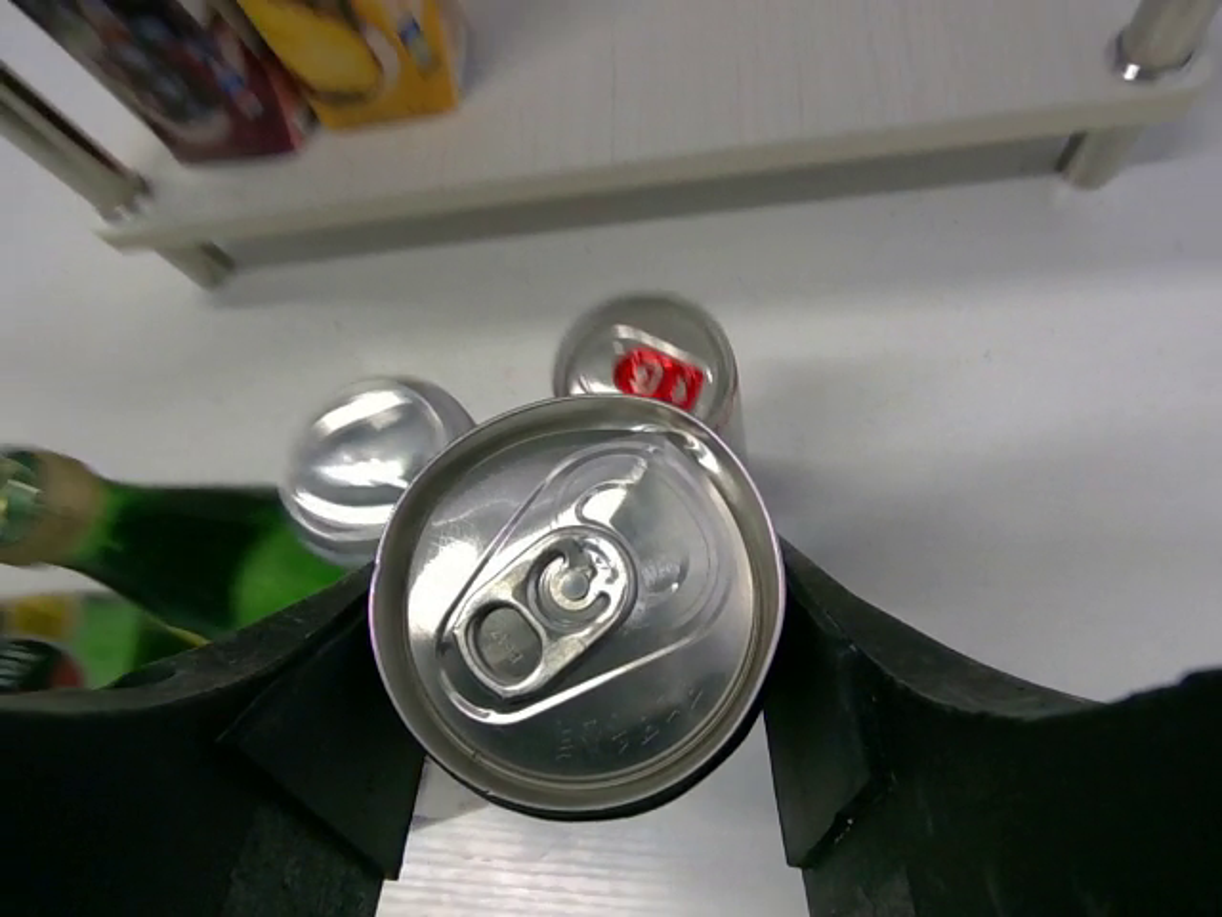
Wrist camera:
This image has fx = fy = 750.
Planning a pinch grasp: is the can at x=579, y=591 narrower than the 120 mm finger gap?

yes

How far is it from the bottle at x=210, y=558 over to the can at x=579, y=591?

Approximately 163 mm.

